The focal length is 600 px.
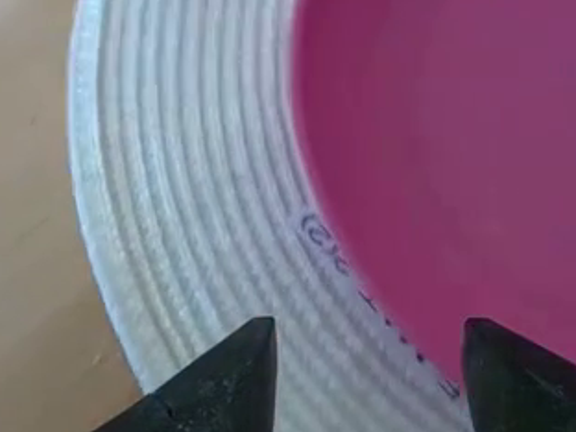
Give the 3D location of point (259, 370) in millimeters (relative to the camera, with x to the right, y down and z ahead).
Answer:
(-4, 22, 86)

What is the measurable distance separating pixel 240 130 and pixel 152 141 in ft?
0.082

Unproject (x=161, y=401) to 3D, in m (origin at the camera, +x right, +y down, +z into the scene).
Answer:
(-0.015, 0.022, 0.072)

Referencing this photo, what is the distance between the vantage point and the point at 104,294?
158mm

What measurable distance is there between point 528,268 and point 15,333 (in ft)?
0.445

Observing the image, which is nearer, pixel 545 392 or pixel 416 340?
pixel 545 392

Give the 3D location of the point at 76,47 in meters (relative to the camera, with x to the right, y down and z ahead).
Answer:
(-0.061, -0.049, 0.178)

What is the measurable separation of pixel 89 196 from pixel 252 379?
0.101 m

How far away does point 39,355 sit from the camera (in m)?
0.156

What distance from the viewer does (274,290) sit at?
0.159 meters

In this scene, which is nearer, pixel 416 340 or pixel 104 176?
pixel 416 340

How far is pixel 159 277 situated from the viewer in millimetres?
160

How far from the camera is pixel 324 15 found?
158mm

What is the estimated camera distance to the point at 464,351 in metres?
0.104

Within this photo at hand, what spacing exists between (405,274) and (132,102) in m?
0.090

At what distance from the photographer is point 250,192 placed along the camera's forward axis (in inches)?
6.58

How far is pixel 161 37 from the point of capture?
0.588 ft

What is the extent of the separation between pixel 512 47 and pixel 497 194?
4.5cm

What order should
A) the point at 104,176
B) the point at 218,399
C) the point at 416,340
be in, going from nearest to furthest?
the point at 218,399 → the point at 416,340 → the point at 104,176

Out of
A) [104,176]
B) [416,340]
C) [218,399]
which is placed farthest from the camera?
[104,176]

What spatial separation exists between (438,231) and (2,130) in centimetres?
12.5

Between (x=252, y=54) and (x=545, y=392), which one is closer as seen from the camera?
(x=545, y=392)

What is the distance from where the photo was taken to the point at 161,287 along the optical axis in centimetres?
15.9
